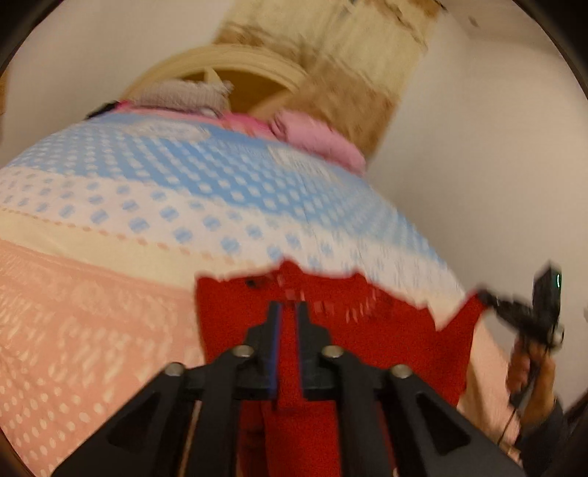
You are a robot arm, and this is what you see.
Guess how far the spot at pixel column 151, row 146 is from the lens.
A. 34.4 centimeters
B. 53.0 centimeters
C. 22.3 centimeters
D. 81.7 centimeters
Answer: B
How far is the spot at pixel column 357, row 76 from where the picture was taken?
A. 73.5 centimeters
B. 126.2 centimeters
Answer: B
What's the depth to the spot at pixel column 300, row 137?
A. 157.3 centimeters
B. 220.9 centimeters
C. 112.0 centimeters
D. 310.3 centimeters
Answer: C
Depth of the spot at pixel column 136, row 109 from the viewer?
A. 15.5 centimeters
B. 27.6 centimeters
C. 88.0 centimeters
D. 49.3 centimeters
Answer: C
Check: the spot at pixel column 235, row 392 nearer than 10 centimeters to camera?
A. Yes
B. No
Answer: A
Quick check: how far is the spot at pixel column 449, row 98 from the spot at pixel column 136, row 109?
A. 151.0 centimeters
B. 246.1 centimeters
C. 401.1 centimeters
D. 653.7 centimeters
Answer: B
